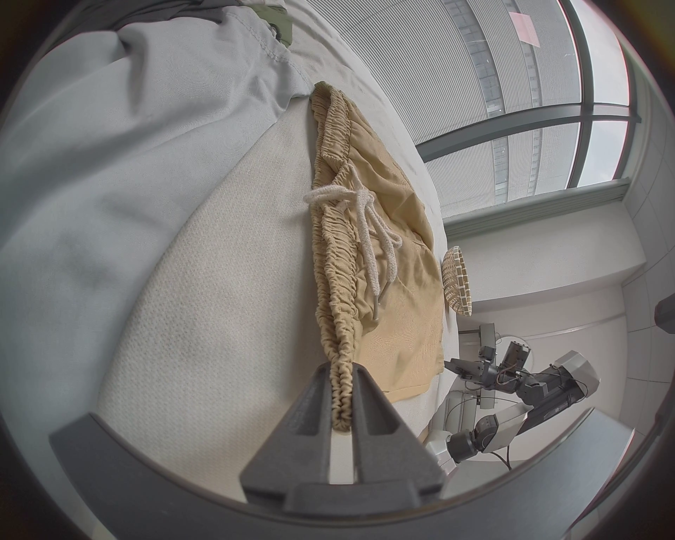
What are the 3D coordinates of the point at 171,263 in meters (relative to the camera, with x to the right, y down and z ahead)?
(-0.071, -0.003, 0.061)

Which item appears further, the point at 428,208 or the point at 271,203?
the point at 428,208

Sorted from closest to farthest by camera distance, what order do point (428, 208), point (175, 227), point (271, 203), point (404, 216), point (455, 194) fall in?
point (175, 227) < point (271, 203) < point (404, 216) < point (428, 208) < point (455, 194)

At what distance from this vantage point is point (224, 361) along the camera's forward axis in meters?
0.072

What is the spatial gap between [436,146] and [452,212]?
776mm

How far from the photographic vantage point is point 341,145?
14.7 centimetres

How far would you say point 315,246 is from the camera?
116 millimetres

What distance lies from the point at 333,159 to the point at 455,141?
57.73 inches

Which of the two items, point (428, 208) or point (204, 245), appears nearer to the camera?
point (204, 245)

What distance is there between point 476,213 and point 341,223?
6.548 ft

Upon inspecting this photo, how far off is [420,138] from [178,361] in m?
1.636

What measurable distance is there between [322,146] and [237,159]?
8.5cm

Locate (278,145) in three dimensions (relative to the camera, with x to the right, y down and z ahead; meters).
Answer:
(-0.045, -0.098, 0.121)

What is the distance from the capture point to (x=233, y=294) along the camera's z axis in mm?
83

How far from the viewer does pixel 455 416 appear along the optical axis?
159.9 centimetres

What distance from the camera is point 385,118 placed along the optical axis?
1.381 feet

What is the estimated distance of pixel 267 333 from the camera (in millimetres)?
93

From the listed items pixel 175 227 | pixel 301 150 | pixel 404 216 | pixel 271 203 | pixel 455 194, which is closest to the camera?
pixel 175 227

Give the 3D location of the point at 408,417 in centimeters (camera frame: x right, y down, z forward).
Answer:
(11.1, 22.7, 22.1)

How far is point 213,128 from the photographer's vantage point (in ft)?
0.222

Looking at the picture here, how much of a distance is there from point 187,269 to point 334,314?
0.075m

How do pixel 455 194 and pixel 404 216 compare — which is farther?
pixel 455 194

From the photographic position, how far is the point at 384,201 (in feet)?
0.644
